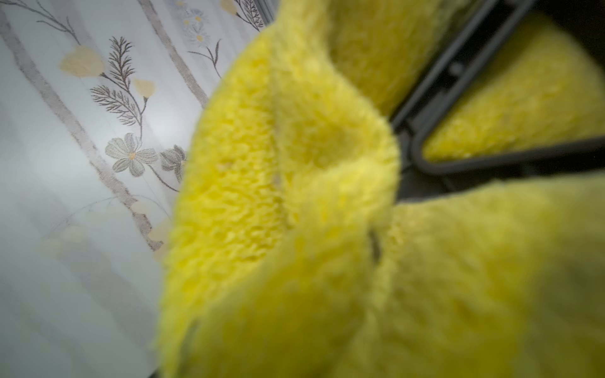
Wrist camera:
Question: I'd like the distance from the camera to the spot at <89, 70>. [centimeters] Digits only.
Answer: 50.0

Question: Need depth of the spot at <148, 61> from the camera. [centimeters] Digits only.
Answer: 57.7

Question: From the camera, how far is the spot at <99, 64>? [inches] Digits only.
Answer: 20.2

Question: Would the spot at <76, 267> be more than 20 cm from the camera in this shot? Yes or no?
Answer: yes

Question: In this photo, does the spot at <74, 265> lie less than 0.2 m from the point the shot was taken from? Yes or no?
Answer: no

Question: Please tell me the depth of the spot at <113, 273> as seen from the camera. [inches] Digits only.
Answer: 18.2

